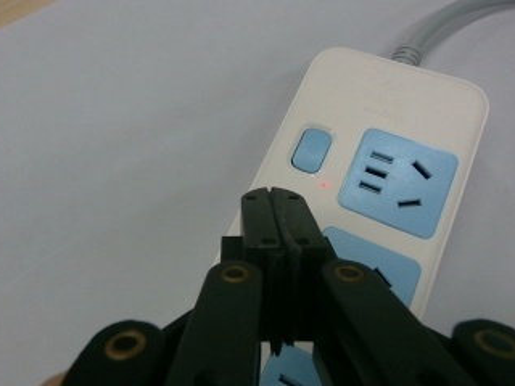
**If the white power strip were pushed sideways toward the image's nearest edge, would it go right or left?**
right

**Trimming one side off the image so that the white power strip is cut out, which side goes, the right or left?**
right

